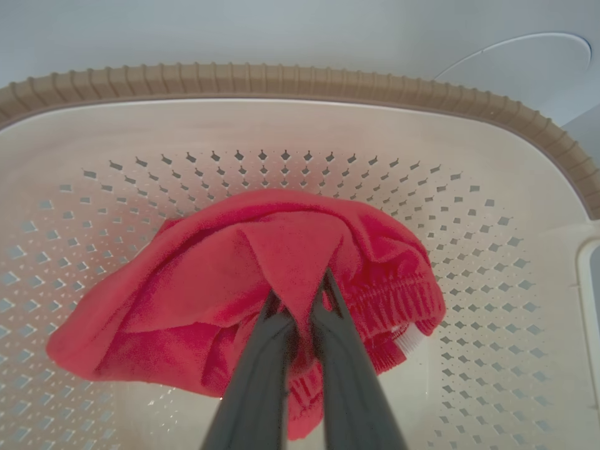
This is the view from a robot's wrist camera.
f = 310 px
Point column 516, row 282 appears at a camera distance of 6.4 inches.
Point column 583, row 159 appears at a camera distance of 5.1 inches.
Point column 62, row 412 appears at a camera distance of 6.7 inches.
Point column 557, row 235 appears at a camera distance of 5.7 inches.
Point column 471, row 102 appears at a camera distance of 5.5 inches.
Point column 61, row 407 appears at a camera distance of 6.8 inches.
